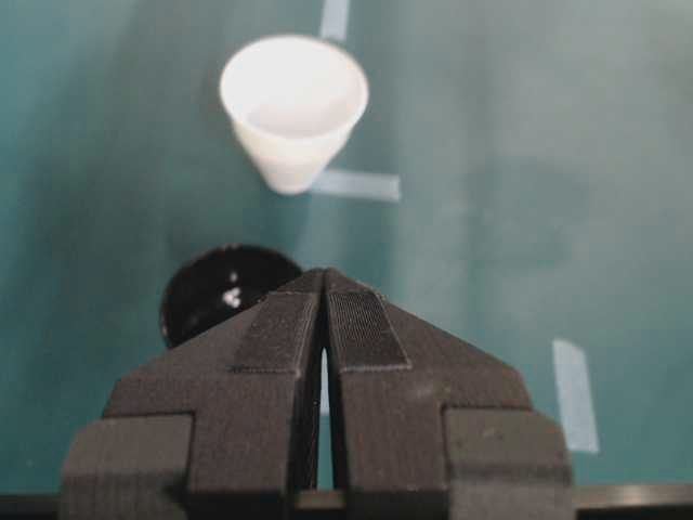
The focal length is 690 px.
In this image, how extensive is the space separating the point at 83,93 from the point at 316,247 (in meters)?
0.217

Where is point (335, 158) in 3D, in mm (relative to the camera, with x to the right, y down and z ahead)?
(1, -71, 502)

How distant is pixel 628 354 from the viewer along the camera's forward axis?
43.8 cm

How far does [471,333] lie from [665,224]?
17.8 cm

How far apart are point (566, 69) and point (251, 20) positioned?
0.877 feet

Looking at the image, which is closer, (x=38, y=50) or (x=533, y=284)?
(x=533, y=284)

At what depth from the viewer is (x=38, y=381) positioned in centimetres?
39.9

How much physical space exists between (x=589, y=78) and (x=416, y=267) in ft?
0.821

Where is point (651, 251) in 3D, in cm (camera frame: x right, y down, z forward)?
(22.2, -0.3, 48.1)

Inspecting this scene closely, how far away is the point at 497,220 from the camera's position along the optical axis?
486 millimetres

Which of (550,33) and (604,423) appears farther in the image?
(550,33)

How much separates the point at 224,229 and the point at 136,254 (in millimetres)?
59

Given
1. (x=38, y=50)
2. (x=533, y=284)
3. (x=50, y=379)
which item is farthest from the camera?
(x=38, y=50)

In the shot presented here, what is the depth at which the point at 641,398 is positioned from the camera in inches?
16.64

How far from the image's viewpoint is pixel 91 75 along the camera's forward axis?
52.4 cm

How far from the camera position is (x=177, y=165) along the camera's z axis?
1.594 ft

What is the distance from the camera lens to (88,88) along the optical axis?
0.517m

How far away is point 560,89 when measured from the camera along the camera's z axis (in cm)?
56.4

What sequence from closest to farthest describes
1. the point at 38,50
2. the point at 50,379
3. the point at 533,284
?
the point at 50,379 < the point at 533,284 < the point at 38,50

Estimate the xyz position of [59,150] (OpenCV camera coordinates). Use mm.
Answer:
(-194, -74, 484)

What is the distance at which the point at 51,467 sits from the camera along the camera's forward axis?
37.4cm

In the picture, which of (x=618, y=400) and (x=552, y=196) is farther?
(x=552, y=196)

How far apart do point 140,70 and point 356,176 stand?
0.190 m
